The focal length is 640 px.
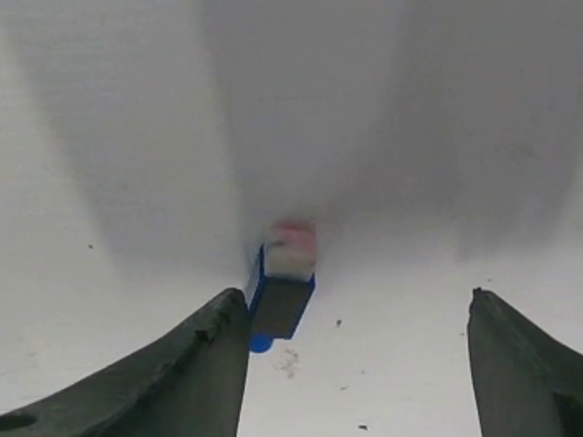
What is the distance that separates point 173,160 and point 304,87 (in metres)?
0.032

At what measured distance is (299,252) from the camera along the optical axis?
0.498ft

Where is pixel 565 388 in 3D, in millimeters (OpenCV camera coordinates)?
(37, 23, 83)

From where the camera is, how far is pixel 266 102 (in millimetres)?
123

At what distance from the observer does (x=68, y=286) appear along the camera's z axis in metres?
0.162

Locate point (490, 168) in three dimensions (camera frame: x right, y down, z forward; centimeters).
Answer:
(4.3, -1.1, 13.6)

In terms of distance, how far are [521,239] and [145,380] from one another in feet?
0.328

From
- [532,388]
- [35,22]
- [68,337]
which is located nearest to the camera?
[532,388]

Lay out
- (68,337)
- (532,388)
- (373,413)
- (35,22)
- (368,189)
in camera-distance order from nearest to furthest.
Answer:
(532,388) < (35,22) < (368,189) < (68,337) < (373,413)

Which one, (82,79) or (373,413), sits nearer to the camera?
(82,79)

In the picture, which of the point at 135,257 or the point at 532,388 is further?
the point at 135,257

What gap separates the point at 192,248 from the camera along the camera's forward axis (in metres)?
0.153

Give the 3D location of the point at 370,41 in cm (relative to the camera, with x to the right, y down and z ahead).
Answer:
(1.4, -3.2, 11.4)

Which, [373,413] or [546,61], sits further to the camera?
[373,413]

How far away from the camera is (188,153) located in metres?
0.132

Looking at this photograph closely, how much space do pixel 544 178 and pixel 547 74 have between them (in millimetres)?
28

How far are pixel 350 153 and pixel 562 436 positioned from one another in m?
0.073

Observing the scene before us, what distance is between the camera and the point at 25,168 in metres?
0.135

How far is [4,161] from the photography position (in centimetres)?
13.4

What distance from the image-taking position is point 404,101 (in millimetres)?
123

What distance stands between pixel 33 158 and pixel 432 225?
3.42 inches

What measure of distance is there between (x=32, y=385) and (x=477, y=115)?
0.149 meters

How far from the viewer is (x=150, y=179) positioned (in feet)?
0.451
